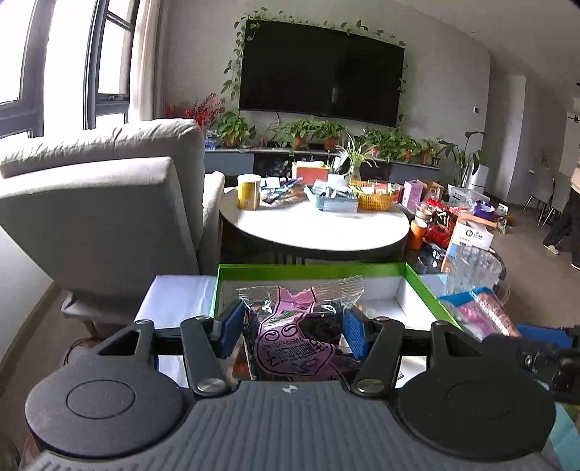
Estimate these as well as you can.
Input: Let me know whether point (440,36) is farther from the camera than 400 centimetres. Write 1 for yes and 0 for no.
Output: 0
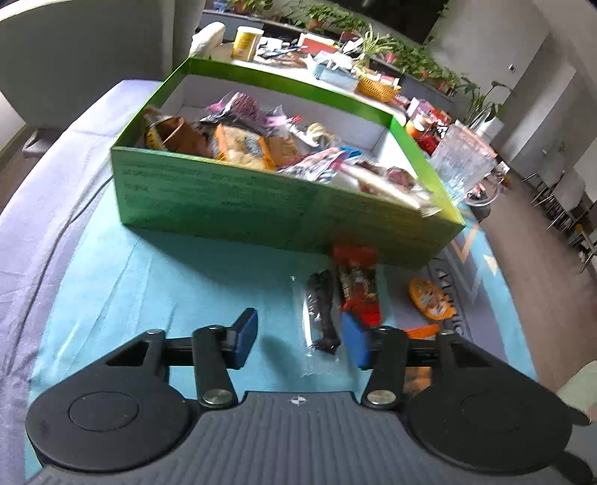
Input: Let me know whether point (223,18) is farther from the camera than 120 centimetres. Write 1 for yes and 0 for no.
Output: 1
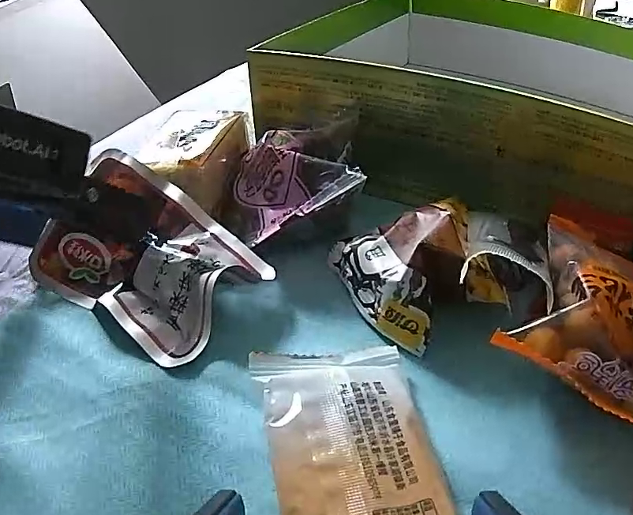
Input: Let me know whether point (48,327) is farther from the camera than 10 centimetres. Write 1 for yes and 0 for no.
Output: 1
